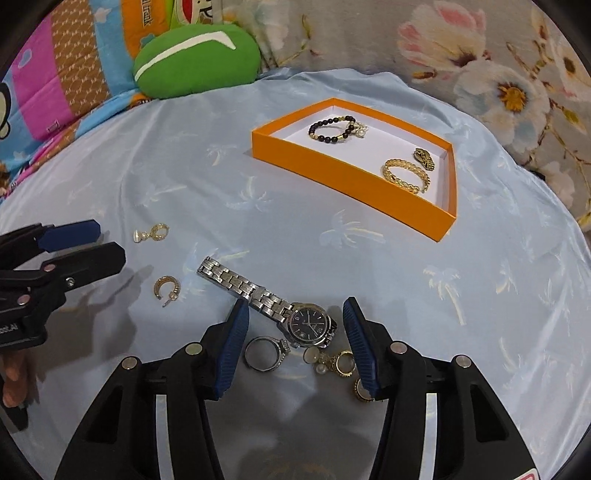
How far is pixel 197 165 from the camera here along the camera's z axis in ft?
0.714

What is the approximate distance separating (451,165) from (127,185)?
0.381m

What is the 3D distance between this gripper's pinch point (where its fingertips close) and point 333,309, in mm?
21

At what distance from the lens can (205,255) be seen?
0.489ft

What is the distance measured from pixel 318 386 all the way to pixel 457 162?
368mm

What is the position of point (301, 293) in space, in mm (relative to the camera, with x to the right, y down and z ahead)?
(3, 28, 139)

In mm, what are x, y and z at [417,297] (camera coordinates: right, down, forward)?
(85, 34, 142)

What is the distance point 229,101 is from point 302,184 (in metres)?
0.284

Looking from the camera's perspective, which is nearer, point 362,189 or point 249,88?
point 362,189

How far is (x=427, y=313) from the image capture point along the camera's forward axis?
0.135m

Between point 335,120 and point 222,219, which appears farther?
point 335,120

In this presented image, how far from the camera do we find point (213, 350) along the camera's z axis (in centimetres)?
7.7

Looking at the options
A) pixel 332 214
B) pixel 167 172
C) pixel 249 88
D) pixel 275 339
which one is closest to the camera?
pixel 275 339

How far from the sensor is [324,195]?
0.655 ft

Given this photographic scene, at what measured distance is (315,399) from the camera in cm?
9.9

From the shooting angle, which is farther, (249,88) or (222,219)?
(249,88)

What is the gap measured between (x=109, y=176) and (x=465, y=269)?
0.399 metres

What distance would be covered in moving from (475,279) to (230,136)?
0.317 m

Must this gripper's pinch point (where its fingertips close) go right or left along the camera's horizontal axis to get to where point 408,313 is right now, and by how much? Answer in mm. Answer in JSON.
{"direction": "right", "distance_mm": 73}

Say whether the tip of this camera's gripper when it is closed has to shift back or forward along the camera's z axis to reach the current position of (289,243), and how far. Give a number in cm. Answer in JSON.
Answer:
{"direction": "forward", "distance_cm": 3.3}

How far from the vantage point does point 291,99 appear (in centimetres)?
36.4

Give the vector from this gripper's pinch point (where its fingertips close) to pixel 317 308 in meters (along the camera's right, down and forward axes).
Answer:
(0.010, -0.003, -0.004)

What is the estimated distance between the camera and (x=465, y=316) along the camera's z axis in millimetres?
133

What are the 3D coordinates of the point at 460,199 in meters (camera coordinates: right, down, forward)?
(0.200, -0.060, 0.223)

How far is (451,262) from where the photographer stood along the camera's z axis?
0.540ft

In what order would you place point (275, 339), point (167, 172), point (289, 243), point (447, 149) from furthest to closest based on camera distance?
point (447, 149), point (167, 172), point (289, 243), point (275, 339)

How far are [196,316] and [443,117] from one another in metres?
0.464
